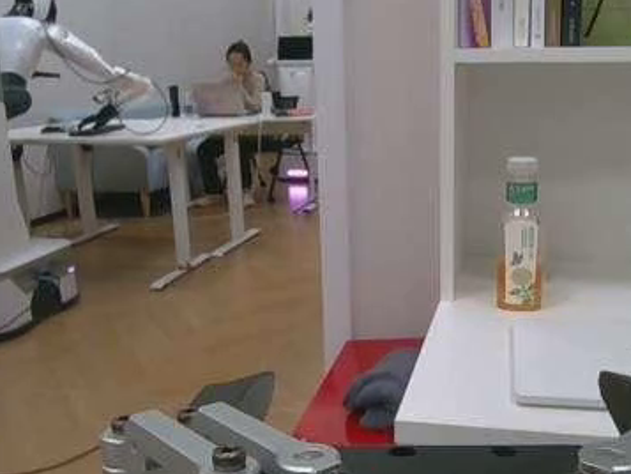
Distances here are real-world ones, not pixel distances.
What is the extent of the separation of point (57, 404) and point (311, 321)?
102.8 cm

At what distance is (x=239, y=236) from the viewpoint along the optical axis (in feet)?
13.932

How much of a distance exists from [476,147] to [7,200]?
93.40 inches

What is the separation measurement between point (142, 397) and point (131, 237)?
2203 mm

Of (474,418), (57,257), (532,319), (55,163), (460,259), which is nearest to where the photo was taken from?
(474,418)

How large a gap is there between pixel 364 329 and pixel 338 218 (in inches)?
8.47

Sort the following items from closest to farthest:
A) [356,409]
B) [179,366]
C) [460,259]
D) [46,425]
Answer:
[356,409] < [460,259] < [46,425] < [179,366]

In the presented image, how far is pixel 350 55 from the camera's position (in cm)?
116.6

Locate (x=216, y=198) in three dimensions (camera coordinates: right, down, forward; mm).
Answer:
(-729, -288, 5395)

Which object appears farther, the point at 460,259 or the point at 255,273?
the point at 255,273

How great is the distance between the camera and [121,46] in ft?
16.505

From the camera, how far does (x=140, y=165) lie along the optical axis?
4922 mm

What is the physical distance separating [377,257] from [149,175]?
392.5 cm

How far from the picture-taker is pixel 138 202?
5118mm

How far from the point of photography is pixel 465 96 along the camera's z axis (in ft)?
3.474

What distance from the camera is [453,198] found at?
0.927m

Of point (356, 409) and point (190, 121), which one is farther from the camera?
point (190, 121)

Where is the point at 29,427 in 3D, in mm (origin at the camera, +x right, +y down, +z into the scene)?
(-866, 581, 2259)

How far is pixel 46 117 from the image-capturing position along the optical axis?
4.473 metres

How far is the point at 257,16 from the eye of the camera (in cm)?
589.7

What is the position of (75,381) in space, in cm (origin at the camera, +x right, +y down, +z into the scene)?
(-83.0, 50.3, 256.3)

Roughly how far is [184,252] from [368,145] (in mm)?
2631

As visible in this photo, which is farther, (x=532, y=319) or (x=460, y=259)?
(x=460, y=259)
